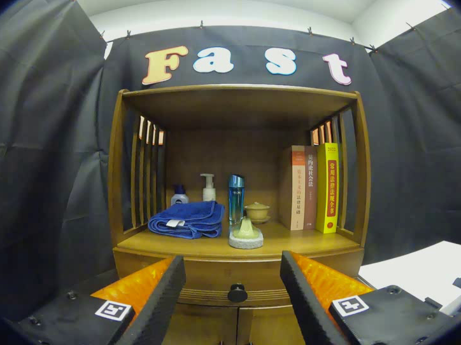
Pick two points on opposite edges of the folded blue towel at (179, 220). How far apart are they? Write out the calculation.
Physical span ≈ 20.1 cm
Edges: (147, 223), (222, 218)
Span in the image = √((222 − 147)² + (223 − 218)²) = 75 px
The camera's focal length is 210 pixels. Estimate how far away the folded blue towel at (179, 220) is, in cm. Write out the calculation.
Distance from the camera = focal length × physical span / span in the image = 210 × 20.1 / 75 = 56.3 cm
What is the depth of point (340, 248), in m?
0.378
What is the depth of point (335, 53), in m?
1.072
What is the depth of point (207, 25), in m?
1.197
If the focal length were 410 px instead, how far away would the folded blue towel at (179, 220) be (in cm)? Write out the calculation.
Distance from the camera = focal length × physical span / span in the image = 410 × 20.1 / 75 = 109.9 cm
